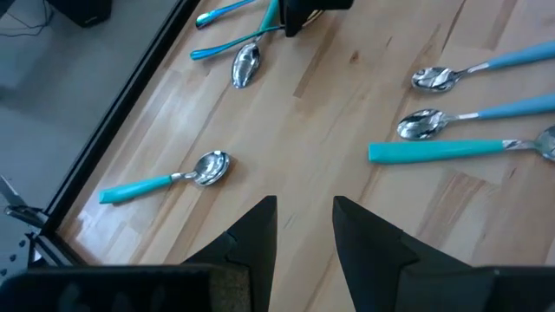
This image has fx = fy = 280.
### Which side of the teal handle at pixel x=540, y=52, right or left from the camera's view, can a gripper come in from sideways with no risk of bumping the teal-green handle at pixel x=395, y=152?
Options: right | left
right

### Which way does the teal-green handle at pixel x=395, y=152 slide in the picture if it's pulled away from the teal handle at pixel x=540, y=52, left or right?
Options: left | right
left

